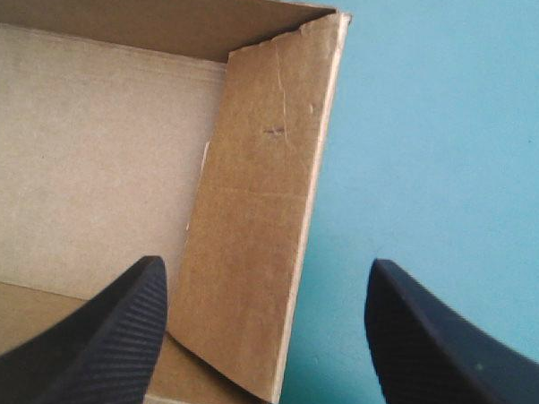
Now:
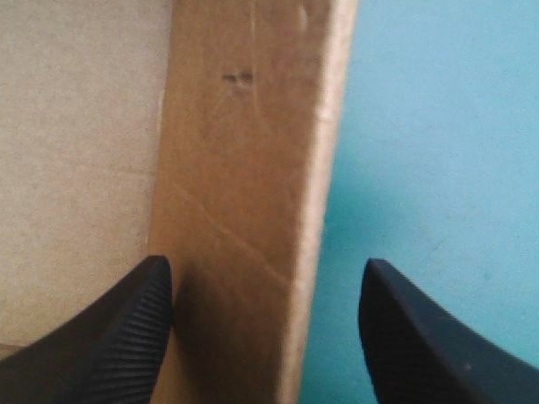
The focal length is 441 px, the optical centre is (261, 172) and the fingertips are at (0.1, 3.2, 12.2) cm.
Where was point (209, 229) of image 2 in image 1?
[253, 198]
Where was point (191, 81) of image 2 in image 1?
[237, 135]
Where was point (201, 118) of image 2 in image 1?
[246, 151]
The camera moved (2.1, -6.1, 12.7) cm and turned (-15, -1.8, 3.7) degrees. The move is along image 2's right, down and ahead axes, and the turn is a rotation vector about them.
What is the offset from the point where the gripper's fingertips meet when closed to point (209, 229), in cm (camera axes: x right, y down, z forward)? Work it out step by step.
Match in image 1: (253, 198)
Lens distortion: small
Without the rotation = (253, 198) rotated by (15, 1.8, -3.7) degrees = (265, 81)
Parallax in y = 81 - 229 = -148 px
Pixels from centre = 81 - 172 = -91 px
Depth = (focal length · move down - pixels from centre · move ahead) / parallax = (441 · (-6.1) - (-91) · 12.7) / (-148) = (-2690.1 - (-1155.7)) / (-148) = -1534.4 / (-148) = 10.4 cm
Right of the camera = (x - centre x) · depth / focal length = (209 - 261) · 10.4 / 441 = -1.2 cm
Down from the camera = (y - centre y) · depth / focal length = (229 - 172) · 10.4 / 441 = 1.3 cm
Offset = (right, down, depth) - fingertips = (-1.2, 1.3, 10.4) - (0.1, 3.2, 12.2) = (-1.3, -1.9, -1.8) cm
If I closed now, would that point be between the fingertips? no
